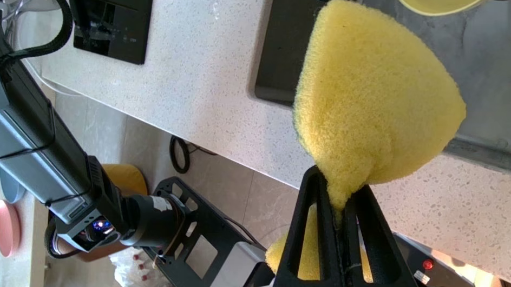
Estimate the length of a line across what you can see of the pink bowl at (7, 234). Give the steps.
Actual size ≈ 18.8 cm
Endpoints: (5, 200), (9, 255)
Apparent size = √((9 − 5)² + (255 − 200)²) = 55 px
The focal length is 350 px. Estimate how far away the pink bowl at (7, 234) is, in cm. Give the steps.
Depth = focal length × actual size / apparent size = 350 × 18.8 / 55 = 119.6 cm
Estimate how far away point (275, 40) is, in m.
0.522
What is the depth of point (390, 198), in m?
0.405
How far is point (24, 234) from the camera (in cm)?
113.8
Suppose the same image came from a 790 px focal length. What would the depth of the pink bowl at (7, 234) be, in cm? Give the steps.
Depth = focal length × actual size / apparent size = 790 × 18.8 / 55 = 270.0 cm
